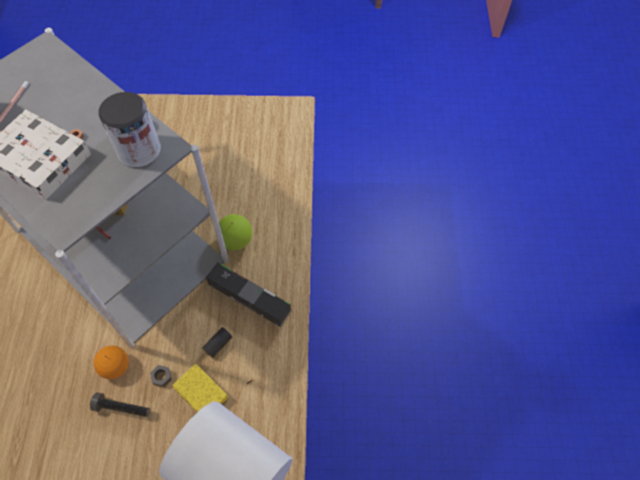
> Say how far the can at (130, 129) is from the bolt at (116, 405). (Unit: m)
0.59
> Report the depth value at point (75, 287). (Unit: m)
1.38
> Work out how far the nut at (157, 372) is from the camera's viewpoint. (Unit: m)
1.28
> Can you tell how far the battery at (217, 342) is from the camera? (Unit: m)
1.29
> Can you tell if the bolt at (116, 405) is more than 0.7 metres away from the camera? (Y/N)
Y
